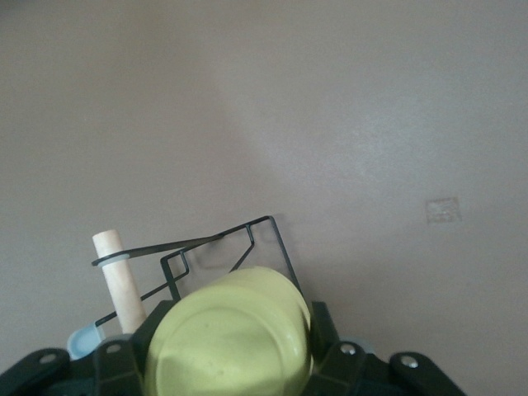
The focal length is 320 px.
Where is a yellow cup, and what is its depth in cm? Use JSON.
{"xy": [233, 338], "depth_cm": 11.7}
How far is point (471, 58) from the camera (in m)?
0.301
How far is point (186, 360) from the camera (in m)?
0.116
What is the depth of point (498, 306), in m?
0.286
